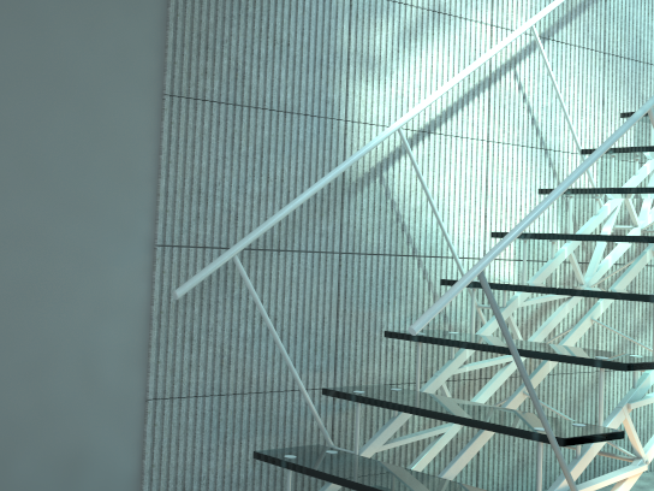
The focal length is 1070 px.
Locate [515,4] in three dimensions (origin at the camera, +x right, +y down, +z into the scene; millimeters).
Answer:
(666, -854, 3749)

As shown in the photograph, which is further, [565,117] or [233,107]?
[565,117]

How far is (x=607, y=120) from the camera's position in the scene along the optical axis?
162 inches

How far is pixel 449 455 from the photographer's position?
358cm

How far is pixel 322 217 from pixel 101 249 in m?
0.74

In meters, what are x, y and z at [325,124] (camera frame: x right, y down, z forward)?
(-0.01, -0.36, 3.20)

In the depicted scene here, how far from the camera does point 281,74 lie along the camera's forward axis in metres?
3.08

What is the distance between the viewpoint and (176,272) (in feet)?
9.39

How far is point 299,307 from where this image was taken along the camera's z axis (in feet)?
10.3

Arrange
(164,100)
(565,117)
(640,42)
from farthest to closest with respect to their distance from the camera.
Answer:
(640,42) → (565,117) → (164,100)

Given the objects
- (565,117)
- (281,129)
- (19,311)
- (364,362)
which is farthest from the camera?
(565,117)

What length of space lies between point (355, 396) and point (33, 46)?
4.17 feet

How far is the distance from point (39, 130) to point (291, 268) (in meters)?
0.88

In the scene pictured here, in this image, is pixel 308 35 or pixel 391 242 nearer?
pixel 308 35

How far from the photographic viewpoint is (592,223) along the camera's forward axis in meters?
3.70

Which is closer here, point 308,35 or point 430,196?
point 308,35

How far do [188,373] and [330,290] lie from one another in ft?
1.79

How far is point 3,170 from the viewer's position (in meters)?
2.55

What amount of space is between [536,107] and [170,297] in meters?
1.67

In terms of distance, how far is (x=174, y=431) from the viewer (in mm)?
2877

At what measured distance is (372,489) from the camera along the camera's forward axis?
257 centimetres

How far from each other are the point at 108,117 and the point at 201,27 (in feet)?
1.26

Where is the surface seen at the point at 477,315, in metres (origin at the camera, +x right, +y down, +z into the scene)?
(0.51, 0.23, 3.66)
